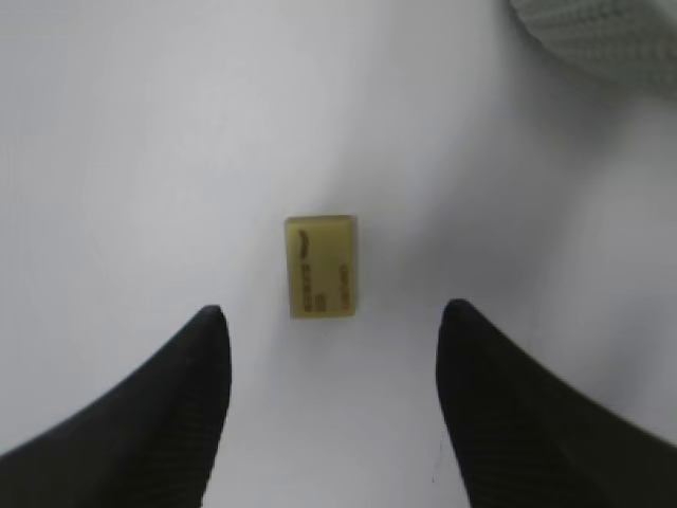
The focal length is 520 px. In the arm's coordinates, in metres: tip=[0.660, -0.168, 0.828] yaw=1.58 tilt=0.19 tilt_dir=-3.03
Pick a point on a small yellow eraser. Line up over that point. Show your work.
Small yellow eraser: at (321, 246)
Going straight down, the gripper lands at: (335, 285)
Error right in the picture ~ -0.005 m
Error up in the picture ~ 0.012 m
Picture right, in the arm's axes = (cos(yaw), sin(yaw)) = (cos(1.58), sin(1.58)) = (-0.009, 1.000)
Picture up, in the arm's axes = (-sin(yaw), cos(yaw)) = (-1.000, -0.009)
Move = error right * picture right + error up * picture up = -0.005 * (-0.009, 1.000) + 0.012 * (-1.000, -0.009) = (-0.012, -0.005) m
New position = tip + move = (0.660, -0.168) + (-0.012, -0.005) = (0.648, -0.173) m
Distance to move = sqrt((-0.012)**2 + (-0.005)**2) = 0.013 m
Lined up before moving (within 0.02 m)? 0.013 < 0.02, so yes
